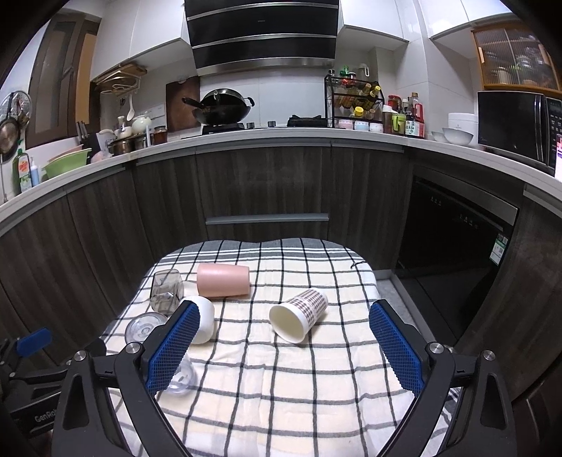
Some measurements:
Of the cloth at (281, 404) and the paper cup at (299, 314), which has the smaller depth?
The cloth.

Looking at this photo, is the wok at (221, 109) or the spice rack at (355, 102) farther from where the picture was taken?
The spice rack.

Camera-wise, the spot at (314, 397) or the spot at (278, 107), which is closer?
The spot at (314, 397).

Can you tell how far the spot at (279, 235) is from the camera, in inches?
40.3 in.

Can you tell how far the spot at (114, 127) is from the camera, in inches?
40.3 in.

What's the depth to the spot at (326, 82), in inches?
43.3 in.

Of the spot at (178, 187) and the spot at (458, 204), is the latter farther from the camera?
No.

